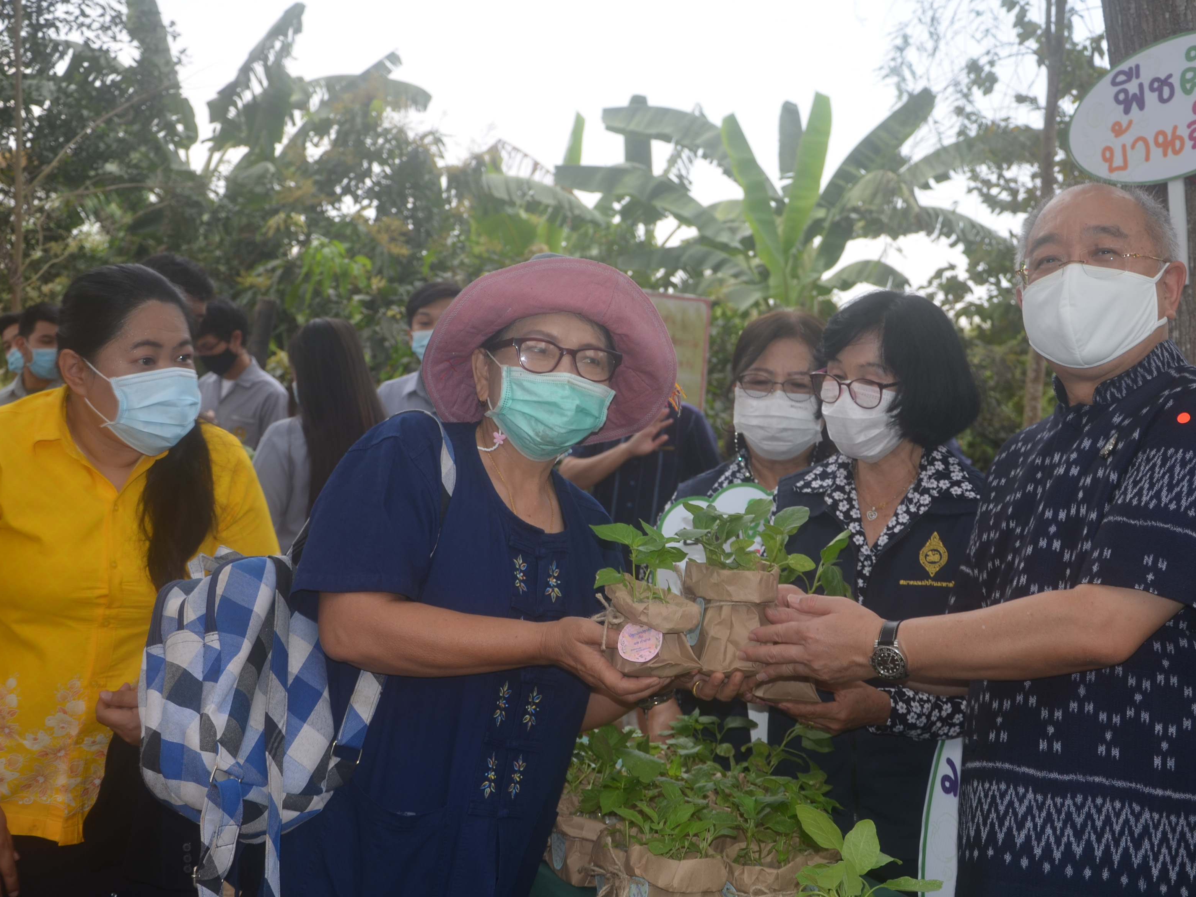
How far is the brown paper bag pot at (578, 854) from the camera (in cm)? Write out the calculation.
Endpoints: (581, 815), (568, 883)
Real span ≈ 15.0 cm
Span in the image = sqrt((581 - 568)^2 + (883 - 815)^2) = 69 px
Focal length ≈ 980 px
Distance from the camera = focal length * real span / span in the image = 980 * 15.0 / 69 = 213.0 cm
